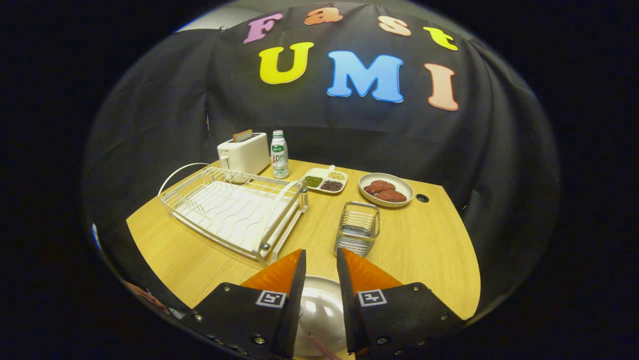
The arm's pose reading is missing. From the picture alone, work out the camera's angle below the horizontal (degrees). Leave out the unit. 31
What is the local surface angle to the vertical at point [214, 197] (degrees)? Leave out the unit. 87
